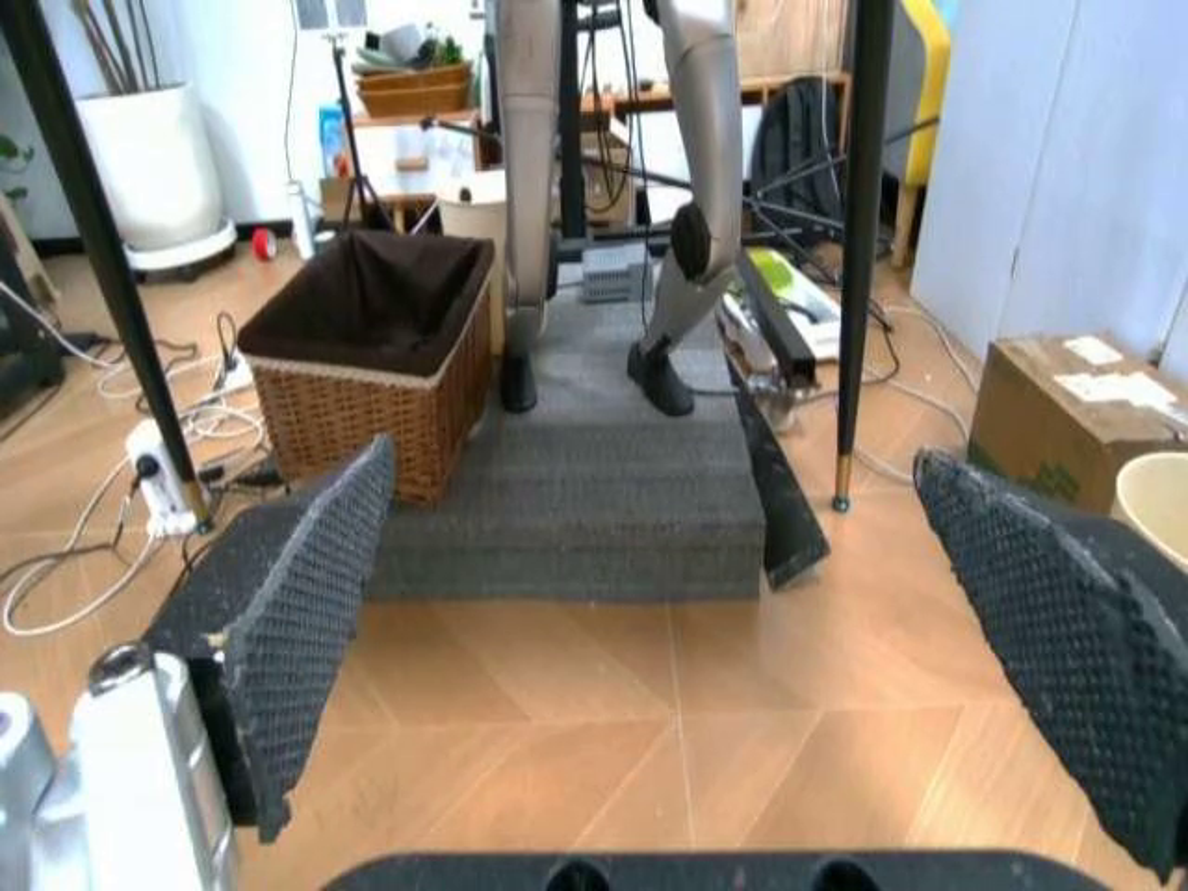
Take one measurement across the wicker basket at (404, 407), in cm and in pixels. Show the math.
True size ~ 40.3 cm
Opposite edges: (275, 451), (488, 379)
Size in pixels = sqrt((488 - 275)**2 + (451 - 379)**2) = 225 px
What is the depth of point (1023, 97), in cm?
129.0
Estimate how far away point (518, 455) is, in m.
1.10
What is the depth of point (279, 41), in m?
2.31
